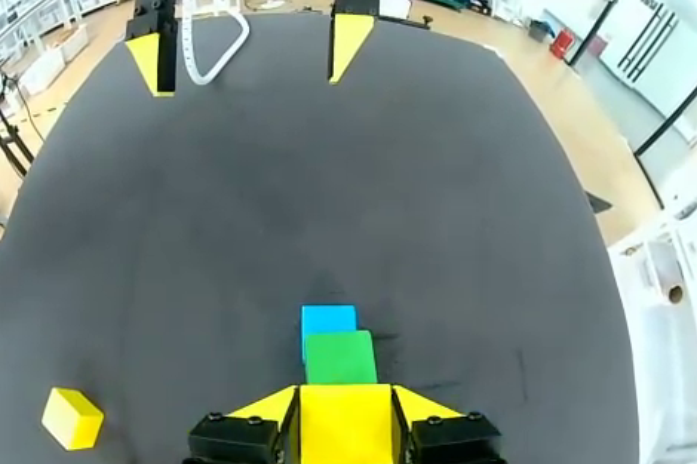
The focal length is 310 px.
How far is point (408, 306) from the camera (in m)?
0.21
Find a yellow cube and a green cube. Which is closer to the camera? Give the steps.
Yellow cube: at (344, 417), depth ~ 11.2 cm
Green cube: at (338, 355), depth ~ 13.2 cm
Comparison: 11.2 < 13.2
Closer to the camera: yellow cube
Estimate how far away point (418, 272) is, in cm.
21.8
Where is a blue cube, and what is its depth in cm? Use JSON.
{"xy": [319, 317], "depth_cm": 16.7}
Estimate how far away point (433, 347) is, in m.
0.20
